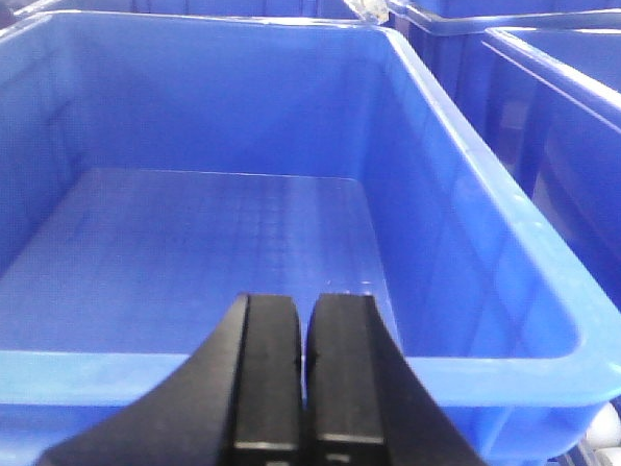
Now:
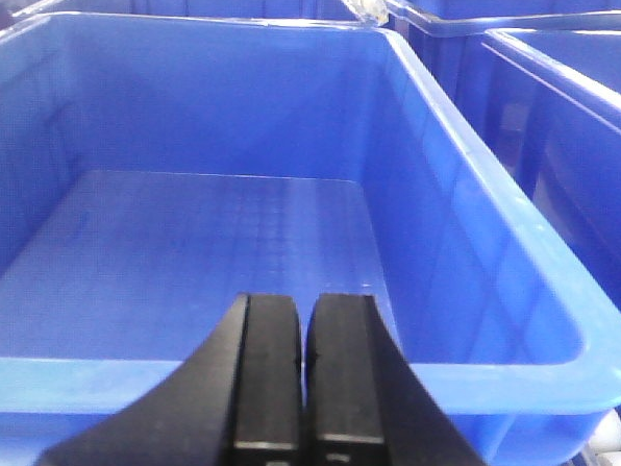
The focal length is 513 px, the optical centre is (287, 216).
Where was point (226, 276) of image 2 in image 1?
[227, 274]
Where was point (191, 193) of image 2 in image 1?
[192, 191]
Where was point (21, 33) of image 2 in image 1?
[22, 32]
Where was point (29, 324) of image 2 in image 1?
[32, 321]
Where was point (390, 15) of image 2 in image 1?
[390, 13]
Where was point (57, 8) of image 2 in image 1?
[58, 7]
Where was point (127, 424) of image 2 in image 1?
on the gripper
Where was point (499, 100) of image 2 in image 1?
[499, 99]
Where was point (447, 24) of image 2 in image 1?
[447, 23]
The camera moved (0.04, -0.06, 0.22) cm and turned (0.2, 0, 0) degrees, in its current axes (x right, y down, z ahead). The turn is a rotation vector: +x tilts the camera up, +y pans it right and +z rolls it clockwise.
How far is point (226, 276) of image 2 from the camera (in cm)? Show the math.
Match in image 1: (227, 274)
Lens distortion: small
Without the rotation = (227, 274) rotated by (-0.2, 0, 0) degrees = (227, 276)
Parallax in x = 227 - 226 = 1 px, too small to triangulate
Estimated depth ≈ 40.3 cm
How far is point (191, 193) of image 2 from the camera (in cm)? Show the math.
Match in image 1: (192, 191)
Lens distortion: small
Without the rotation = (192, 191) rotated by (-0.2, 0, 0) degrees = (192, 193)
Parallax in x = 192 - 191 = 1 px, too small to triangulate
Estimated depth ≈ 50.6 cm
